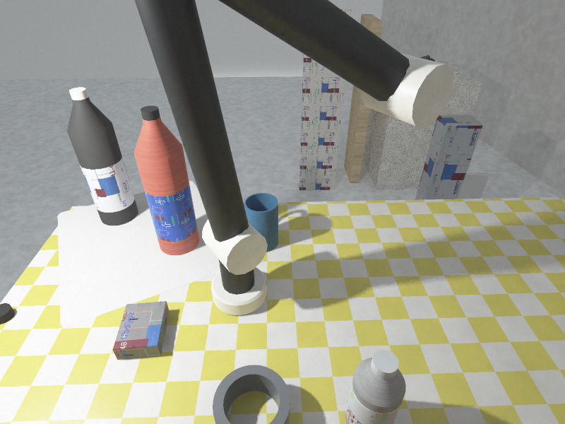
> In the actual world, the mug at <263, 218> is how far from the surface at <122, 268> in cm? A rough figure will do. Leave out the unit.
31
> How much distance separates the camera from the mug at <263, 218> in cm? A rough figure will do. Leave out the unit.
74
> Say the depth of the box at <142, 331>. Report lengths in cm. A rough figure will do. Leave out the unit.
60
